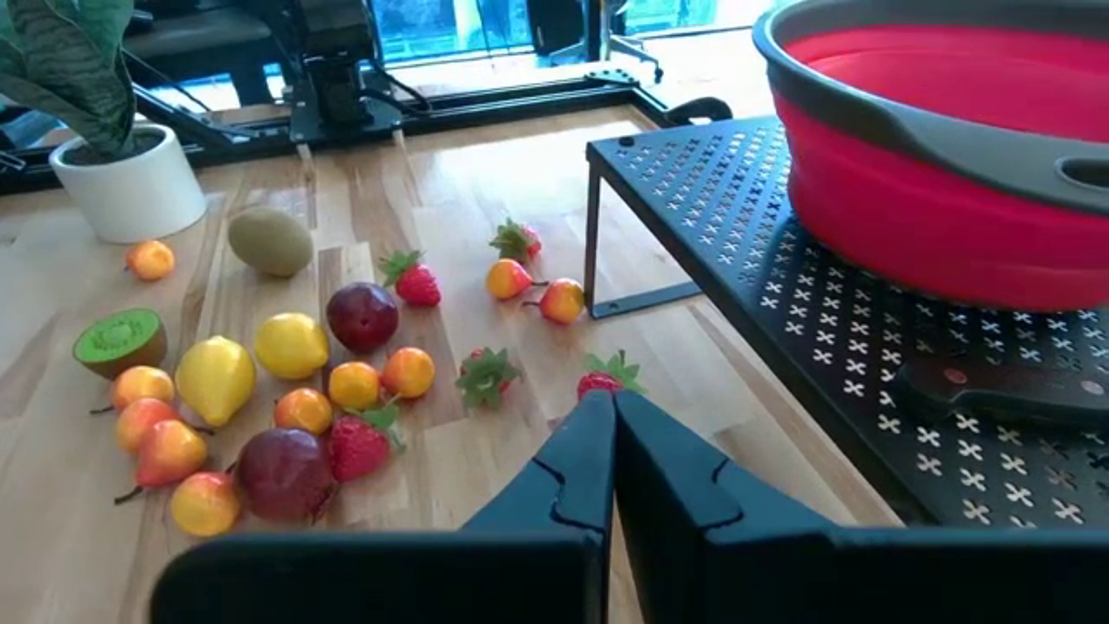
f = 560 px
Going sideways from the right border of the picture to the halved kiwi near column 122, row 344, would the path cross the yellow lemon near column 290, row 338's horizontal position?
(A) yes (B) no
A
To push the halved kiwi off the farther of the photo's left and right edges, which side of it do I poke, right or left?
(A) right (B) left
B
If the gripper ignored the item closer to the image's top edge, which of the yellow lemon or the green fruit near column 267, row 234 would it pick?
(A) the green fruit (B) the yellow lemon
B
